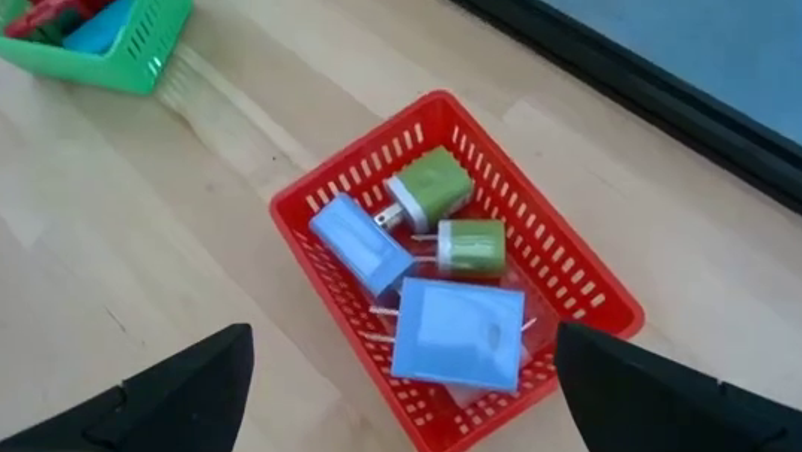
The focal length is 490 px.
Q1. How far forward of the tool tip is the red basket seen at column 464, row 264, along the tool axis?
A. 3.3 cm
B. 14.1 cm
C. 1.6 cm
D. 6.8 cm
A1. B

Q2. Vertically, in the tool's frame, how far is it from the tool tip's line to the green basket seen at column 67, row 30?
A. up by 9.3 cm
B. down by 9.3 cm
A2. A

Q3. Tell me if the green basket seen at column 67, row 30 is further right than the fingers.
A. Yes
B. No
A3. B

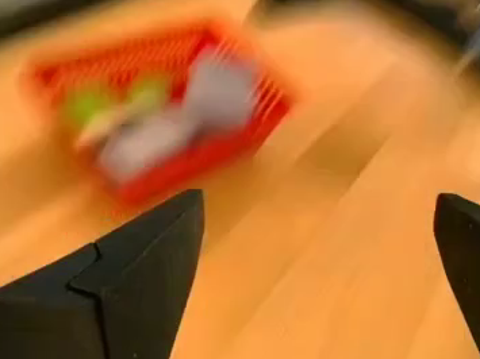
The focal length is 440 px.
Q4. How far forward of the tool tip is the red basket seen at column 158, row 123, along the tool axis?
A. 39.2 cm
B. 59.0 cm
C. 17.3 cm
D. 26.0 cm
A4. C

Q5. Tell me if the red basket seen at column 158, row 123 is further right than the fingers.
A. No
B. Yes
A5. A

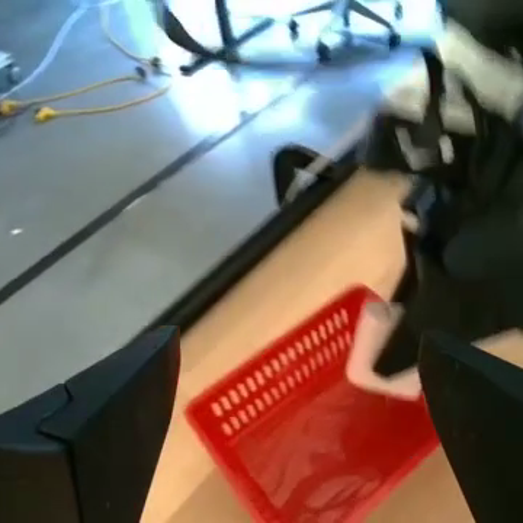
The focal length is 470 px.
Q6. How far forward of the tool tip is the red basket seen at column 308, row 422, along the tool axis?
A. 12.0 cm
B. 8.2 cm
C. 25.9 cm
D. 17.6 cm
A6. D

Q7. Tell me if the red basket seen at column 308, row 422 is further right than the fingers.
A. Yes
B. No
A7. A

